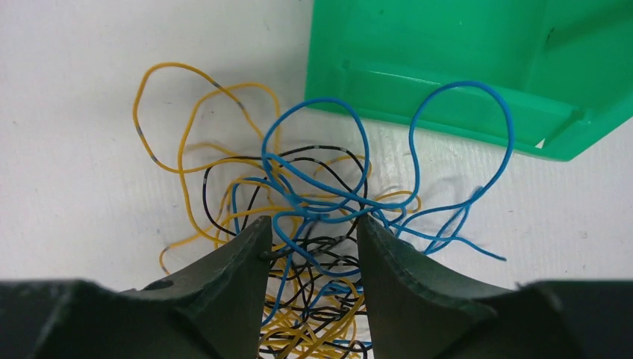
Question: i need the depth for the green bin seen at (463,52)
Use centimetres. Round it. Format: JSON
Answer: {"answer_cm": 17}

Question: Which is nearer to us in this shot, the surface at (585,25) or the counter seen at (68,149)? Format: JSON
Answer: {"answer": "surface at (585,25)"}

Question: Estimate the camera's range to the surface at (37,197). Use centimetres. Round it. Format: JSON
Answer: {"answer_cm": 18}

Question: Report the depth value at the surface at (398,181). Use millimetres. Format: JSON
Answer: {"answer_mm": 175}

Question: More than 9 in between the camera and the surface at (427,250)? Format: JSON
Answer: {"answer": false}

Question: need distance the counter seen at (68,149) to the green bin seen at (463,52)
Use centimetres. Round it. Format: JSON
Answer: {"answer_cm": 22}

